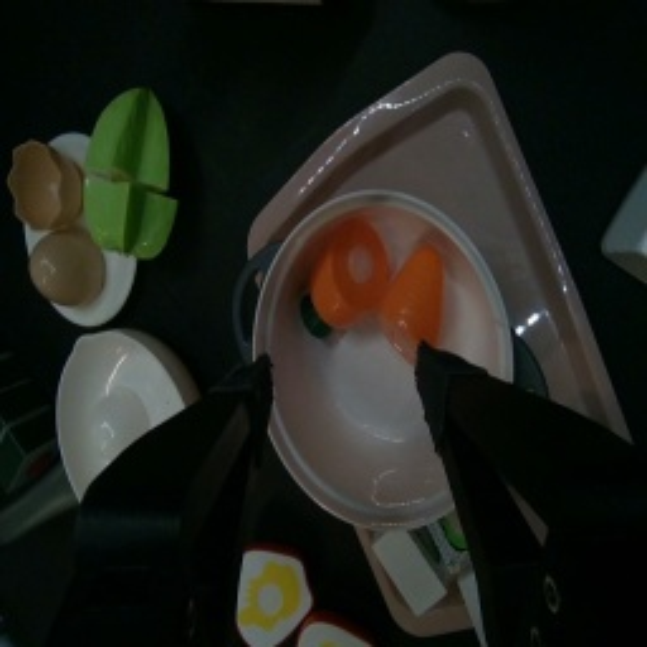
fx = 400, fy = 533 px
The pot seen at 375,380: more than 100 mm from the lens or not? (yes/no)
Yes
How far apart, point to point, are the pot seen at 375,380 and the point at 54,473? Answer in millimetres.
247 mm
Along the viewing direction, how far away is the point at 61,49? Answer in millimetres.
269 mm
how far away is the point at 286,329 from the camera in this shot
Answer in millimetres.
209 mm
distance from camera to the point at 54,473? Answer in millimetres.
293 mm
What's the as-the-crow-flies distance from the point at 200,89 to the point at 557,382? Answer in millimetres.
238 mm
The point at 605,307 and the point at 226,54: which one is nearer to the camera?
The point at 605,307
